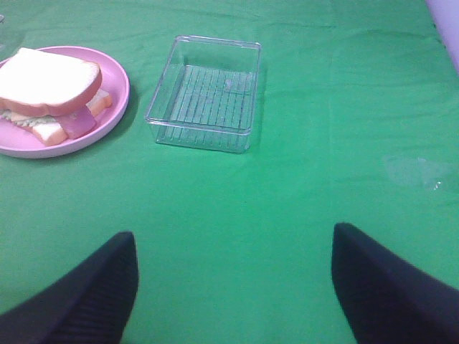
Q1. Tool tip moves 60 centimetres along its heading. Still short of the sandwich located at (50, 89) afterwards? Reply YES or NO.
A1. NO

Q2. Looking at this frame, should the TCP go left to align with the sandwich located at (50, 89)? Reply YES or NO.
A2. YES

